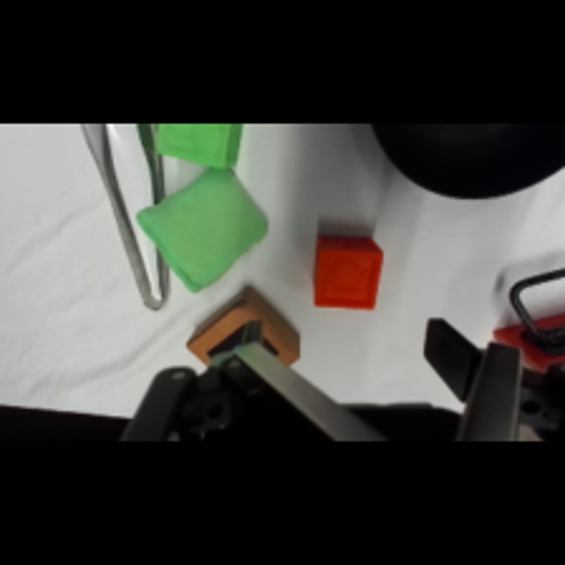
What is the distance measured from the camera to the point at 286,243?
0.318 meters

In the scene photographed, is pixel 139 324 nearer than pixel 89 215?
No

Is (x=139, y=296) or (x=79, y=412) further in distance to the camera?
(x=79, y=412)

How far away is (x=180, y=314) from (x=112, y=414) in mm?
193

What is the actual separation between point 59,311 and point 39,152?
176mm

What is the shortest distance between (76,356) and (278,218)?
0.311m

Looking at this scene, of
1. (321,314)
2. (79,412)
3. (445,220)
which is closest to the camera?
(445,220)

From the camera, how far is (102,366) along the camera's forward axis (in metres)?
0.388

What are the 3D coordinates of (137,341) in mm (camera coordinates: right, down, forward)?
(-178, 68, 372)

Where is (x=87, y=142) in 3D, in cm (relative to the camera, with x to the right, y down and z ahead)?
(-17.6, -12.9, 27.3)

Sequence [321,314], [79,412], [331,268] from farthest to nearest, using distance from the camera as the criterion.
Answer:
[79,412] → [321,314] → [331,268]

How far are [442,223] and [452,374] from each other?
8.76 inches

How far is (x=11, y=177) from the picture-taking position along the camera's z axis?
30.9cm

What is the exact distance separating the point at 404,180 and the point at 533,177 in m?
0.097

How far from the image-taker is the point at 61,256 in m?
0.337

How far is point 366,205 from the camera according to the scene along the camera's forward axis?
0.301 metres

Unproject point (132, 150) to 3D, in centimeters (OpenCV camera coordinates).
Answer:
(-14.6, -13.2, 29.4)

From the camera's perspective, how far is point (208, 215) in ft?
0.894

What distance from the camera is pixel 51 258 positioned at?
0.339 metres

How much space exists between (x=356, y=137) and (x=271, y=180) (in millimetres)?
88

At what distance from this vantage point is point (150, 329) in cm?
36.4

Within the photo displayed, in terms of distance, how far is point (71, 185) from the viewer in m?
0.309
